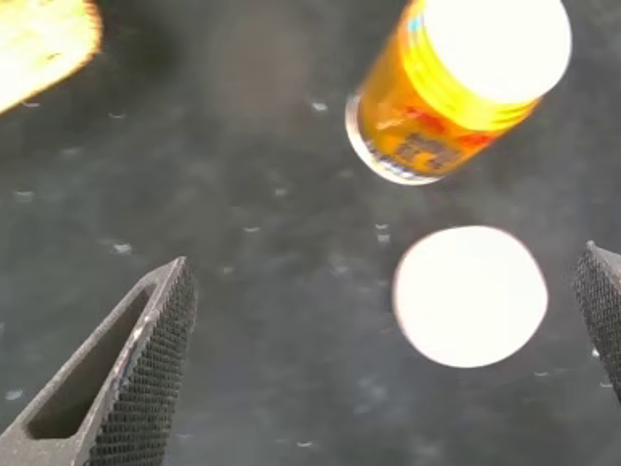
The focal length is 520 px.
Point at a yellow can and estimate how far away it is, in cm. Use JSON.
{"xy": [458, 81], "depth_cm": 19.0}
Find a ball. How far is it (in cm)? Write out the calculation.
Location: (471, 297)
Opposite edges: (392, 297), (547, 297)
Size in the image = 547 - 392 = 155 px
Real size ≈ 7.4 cm
Depth = focal length · real size / size in the image = 520 · 7.4 / 155 = 24.8 cm
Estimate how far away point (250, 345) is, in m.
0.24
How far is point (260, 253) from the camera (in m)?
0.25
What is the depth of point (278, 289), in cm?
24.9
